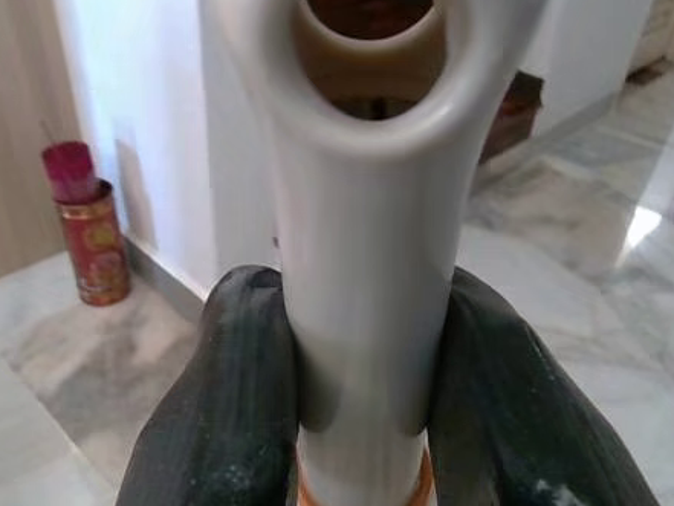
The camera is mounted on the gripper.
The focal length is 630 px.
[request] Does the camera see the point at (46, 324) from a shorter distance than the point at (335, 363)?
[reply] No.
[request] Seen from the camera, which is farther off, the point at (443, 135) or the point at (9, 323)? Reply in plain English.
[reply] I think the point at (9, 323).
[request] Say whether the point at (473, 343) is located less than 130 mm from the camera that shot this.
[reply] Yes.
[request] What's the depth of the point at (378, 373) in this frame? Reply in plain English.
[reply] I'd estimate 78 mm.
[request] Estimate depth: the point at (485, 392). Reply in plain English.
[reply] 70 mm from the camera.
